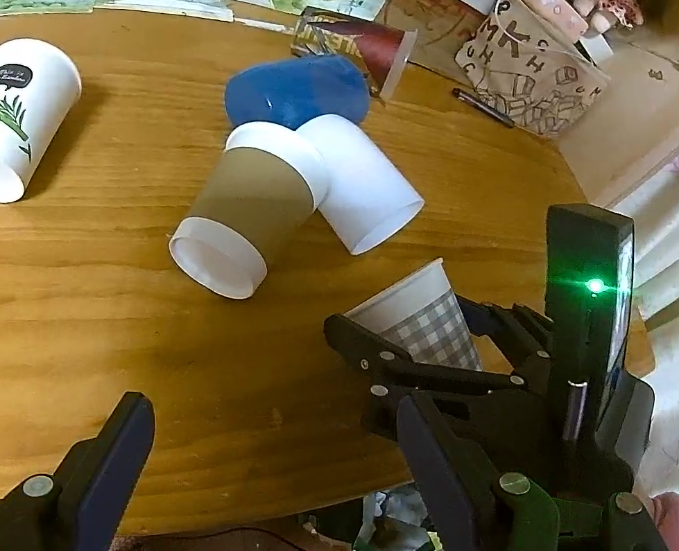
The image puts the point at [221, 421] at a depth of two hundred four millimetres.
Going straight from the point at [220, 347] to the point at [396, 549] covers six hundred seventy-four millimetres.
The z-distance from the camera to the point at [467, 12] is five hundred forty-three millimetres.
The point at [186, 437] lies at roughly one hundred ninety-one millimetres from the camera.
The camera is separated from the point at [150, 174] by two hundred fifty-four millimetres.
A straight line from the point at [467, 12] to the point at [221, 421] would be six hundred forty-two millimetres long.
